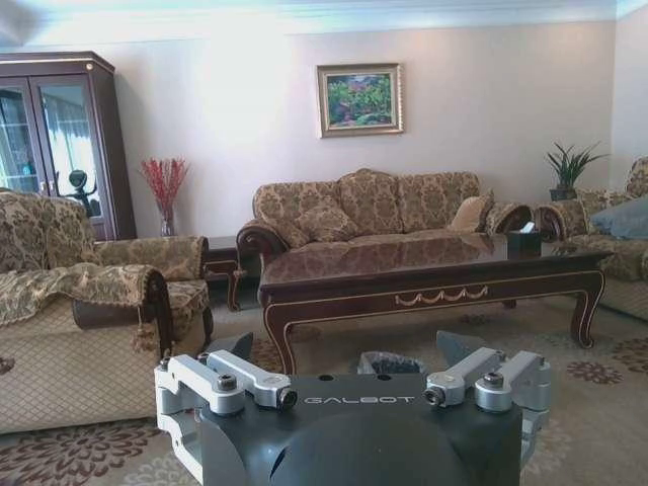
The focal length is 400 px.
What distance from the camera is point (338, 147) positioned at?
3.802 m

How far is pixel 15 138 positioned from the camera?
3.180 m

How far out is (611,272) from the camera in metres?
2.358

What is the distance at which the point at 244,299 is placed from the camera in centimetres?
342.8

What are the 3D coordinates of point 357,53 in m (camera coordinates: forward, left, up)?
(3.693, -0.293, 1.819)

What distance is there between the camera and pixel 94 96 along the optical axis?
312.6 cm

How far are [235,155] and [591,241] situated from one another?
291.7 cm

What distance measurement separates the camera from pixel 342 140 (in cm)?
379.7

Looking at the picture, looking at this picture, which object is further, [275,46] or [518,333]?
[275,46]

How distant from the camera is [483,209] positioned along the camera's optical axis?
322.2 centimetres

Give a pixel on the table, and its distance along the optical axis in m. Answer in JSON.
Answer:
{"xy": [435, 289], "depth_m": 1.891}

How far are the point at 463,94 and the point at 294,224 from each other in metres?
2.105

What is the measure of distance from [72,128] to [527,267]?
11.327ft

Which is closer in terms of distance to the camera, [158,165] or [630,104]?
[158,165]

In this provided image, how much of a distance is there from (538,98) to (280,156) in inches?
102.00

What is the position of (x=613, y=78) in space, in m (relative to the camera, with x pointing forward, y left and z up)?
(3.954, -2.857, 1.702)

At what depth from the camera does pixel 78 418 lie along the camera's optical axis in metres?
1.570

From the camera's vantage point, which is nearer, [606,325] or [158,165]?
[606,325]
